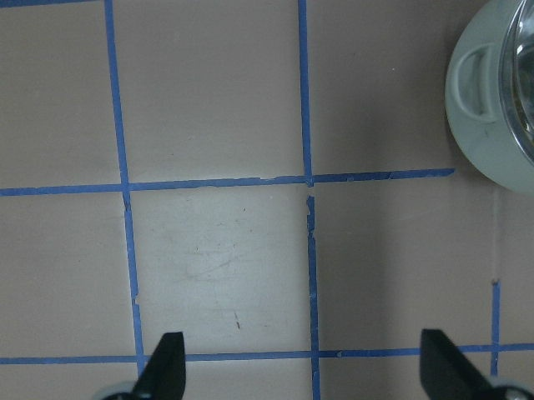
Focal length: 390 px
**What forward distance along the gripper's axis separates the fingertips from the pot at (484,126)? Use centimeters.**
24.9 cm

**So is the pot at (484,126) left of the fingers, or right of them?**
right

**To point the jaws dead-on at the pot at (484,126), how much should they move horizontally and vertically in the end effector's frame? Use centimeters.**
21.0 cm to the right, then 10.9 cm up

